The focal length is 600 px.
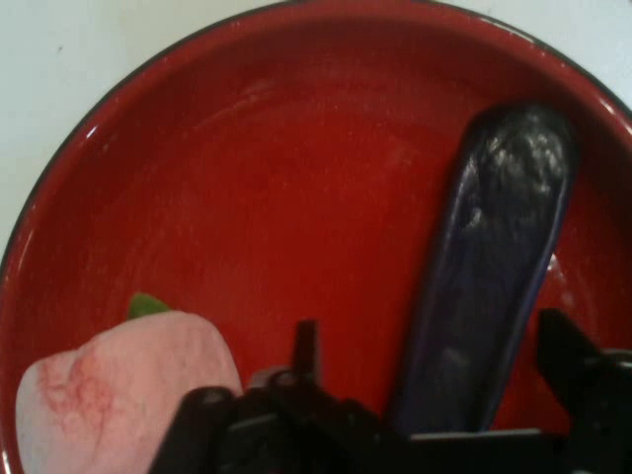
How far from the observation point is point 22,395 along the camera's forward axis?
182mm

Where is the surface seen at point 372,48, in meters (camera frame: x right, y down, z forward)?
(0.021, -0.072, 0.229)

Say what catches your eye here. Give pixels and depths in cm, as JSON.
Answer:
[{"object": "pink peach", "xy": [119, 396], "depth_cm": 17.0}, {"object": "red plate", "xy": [198, 197], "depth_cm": 24.3}, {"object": "long dark eggplant", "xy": [494, 268], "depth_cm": 18.9}]

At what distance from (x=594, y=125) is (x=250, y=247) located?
5.14 inches

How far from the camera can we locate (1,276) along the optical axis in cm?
22.0

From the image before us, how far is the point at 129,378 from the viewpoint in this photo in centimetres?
17.3

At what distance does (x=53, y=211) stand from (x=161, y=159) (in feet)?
0.15

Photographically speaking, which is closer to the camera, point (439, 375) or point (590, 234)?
point (439, 375)

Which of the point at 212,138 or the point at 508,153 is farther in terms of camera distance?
the point at 212,138

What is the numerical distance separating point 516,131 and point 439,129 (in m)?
0.04

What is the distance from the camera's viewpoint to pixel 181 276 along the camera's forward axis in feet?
0.78

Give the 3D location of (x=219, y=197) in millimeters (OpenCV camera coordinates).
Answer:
(-39, -16, 242)

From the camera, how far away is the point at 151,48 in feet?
0.88

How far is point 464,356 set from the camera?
0.19m

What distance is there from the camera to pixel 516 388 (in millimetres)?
212

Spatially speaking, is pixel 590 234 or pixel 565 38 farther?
pixel 565 38

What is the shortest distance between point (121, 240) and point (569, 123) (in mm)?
171

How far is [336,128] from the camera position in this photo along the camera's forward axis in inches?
9.47
